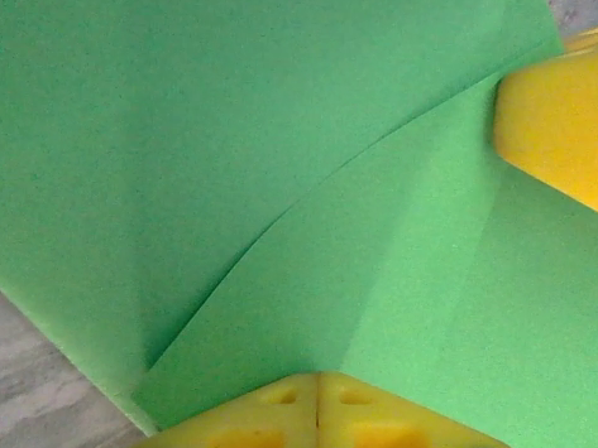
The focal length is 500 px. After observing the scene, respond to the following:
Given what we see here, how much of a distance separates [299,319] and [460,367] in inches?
1.56

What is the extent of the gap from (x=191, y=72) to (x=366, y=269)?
0.148 feet

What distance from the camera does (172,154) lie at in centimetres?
6.7

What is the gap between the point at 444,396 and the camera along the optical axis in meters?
0.101

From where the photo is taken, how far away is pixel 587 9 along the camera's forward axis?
12.0cm

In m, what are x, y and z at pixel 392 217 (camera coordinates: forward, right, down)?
(0.090, 0.017, -0.001)

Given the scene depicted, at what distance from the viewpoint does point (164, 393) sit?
75 mm

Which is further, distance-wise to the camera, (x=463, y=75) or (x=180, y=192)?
(x=463, y=75)

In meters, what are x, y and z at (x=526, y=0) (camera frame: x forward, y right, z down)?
(0.093, 0.044, -0.043)

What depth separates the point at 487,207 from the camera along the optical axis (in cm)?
9.9

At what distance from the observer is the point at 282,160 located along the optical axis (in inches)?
3.02

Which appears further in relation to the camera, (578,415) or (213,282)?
(578,415)

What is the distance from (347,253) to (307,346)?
0.058ft

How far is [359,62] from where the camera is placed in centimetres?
8.1

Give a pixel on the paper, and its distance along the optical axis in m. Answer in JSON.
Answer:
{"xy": [213, 102], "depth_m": 0.069}

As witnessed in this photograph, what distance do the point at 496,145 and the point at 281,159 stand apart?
1.63 inches

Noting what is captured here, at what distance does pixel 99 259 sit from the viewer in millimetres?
65
